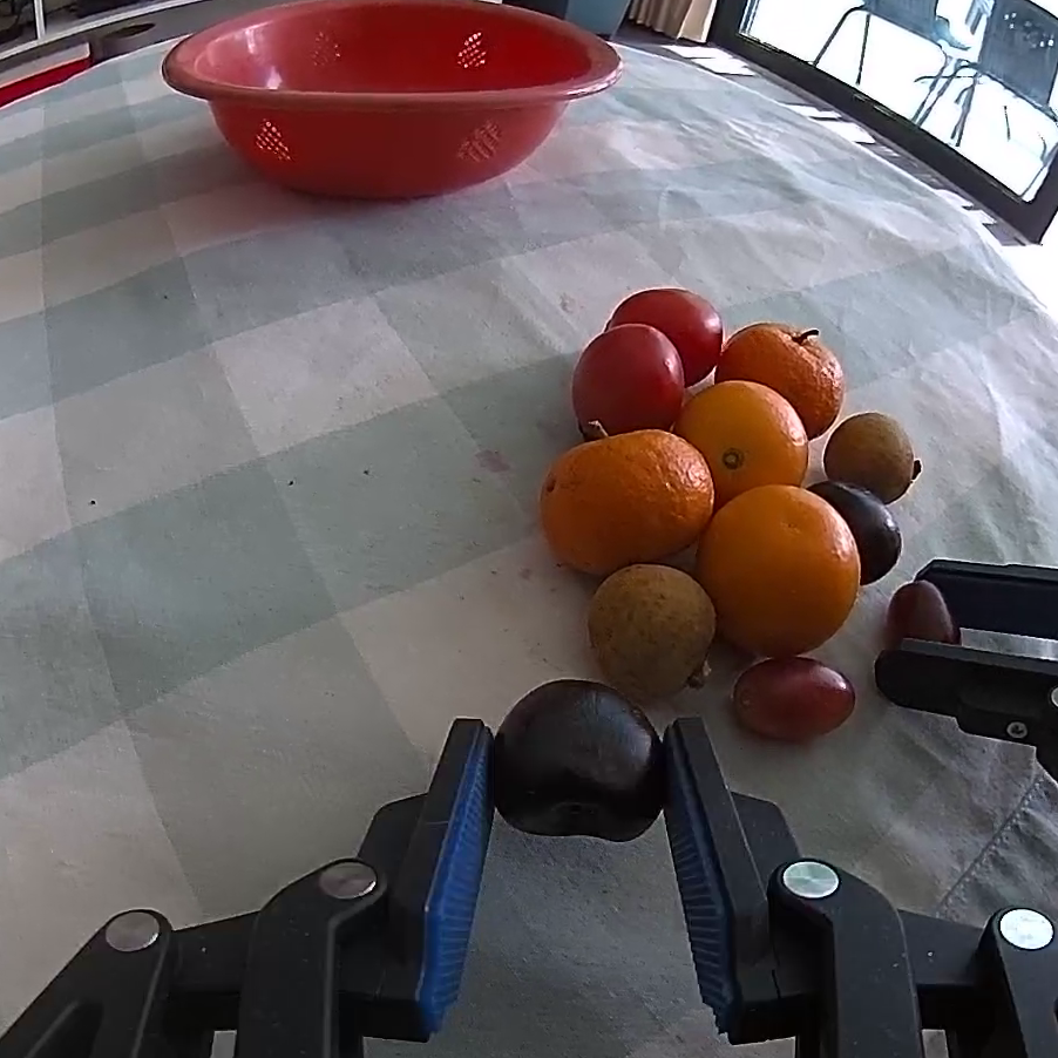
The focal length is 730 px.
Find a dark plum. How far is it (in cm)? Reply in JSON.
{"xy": [578, 772], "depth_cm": 11.0}
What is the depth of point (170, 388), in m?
0.181
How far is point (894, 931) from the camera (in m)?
0.066
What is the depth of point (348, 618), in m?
0.153
